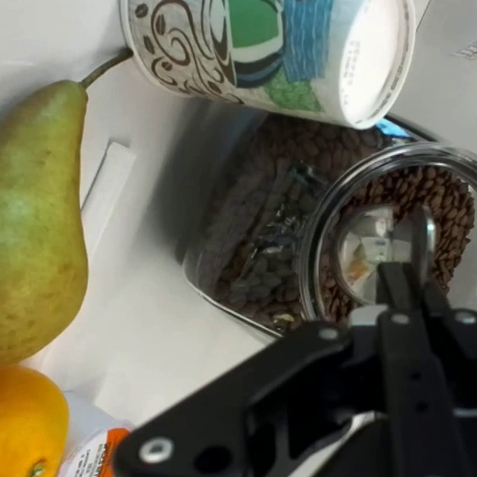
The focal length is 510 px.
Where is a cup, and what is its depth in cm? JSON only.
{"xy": [292, 48], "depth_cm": 20.2}
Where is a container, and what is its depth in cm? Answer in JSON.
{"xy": [320, 184], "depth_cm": 25.7}
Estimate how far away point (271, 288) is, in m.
0.267
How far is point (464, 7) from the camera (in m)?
0.462
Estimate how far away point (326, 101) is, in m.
0.207
